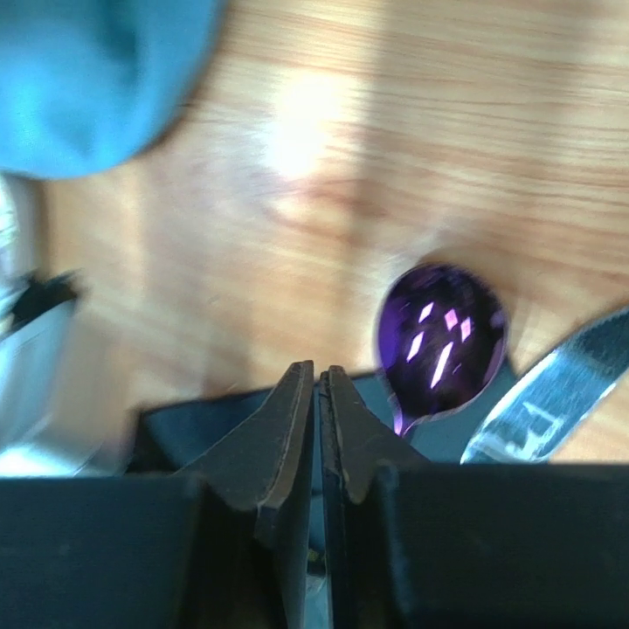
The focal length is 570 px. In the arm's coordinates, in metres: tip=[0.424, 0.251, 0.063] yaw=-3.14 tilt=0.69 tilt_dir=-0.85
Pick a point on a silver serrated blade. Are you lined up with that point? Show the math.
Silver serrated blade: pixel (569, 383)
Going straight down, the gripper lands at: (382, 318)
Error right in the image: about 0.059 m
Error up in the image: about -0.008 m
Image right, in the arm's axes = (cos(yaw), sin(yaw)) = (cos(-3.14), sin(-3.14)) = (-1.000, -0.002)
Image up, in the arm's axes = (-sin(yaw), cos(yaw)) = (0.002, -1.000)
Move = error right * image right + error up * image up = 0.059 * (-1.000, -0.002) + (-0.008) * (0.002, -1.000) = (-0.059, 0.008) m
Target = tip + move = (0.424, 0.251) + (-0.059, 0.008) = (0.365, 0.259) m
Length of the move = sqrt((-0.059)^2 + 0.008^2) = 0.060 m
Lined up (within 0.02 m)? 0.060 >= 0.02, so no
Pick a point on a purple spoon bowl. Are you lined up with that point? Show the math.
Purple spoon bowl: pixel (441, 340)
Going straight down, the gripper lands at: (382, 318)
Error right in the image: about 0.026 m
Error up in the image: about 0.005 m, ignoring height (the point only appears below the landing spot because of the viewpoint)
Image right, in the arm's axes = (cos(yaw), sin(yaw)) = (cos(-3.14), sin(-3.14)) = (-1.000, -0.002)
Image up, in the arm's axes = (-sin(yaw), cos(yaw)) = (0.002, -1.000)
Move = error right * image right + error up * image up = 0.026 * (-1.000, -0.002) + 0.005 * (0.002, -1.000) = (-0.026, -0.005) m
Target = tip + move = (0.424, 0.251) + (-0.026, -0.005) = (0.398, 0.246) m
Length of the move = sqrt((-0.026)^2 + (-0.005)^2) = 0.026 m
Lined up (within 0.02 m)? 0.026 >= 0.02, so no
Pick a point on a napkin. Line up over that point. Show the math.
Napkin: pixel (74, 87)
Going straight down, the gripper lands at: (382, 318)
Error right in the image: about -0.103 m
Error up in the image: about 0.072 m
Image right, in the arm's axes = (cos(yaw), sin(yaw)) = (cos(-3.14), sin(-3.14)) = (-1.000, -0.002)
Image up, in the arm's axes = (-sin(yaw), cos(yaw)) = (0.002, -1.000)
Move = error right * image right + error up * image up = -0.103 * (-1.000, -0.002) + 0.072 * (0.002, -1.000) = (0.103, -0.072) m
Target = tip + move = (0.424, 0.251) + (0.103, -0.072) = (0.527, 0.179) m
Length of the move = sqrt(0.103^2 + (-0.072)^2) = 0.126 m
Already lined up (within 0.02 m)? 0.126 >= 0.02, so no
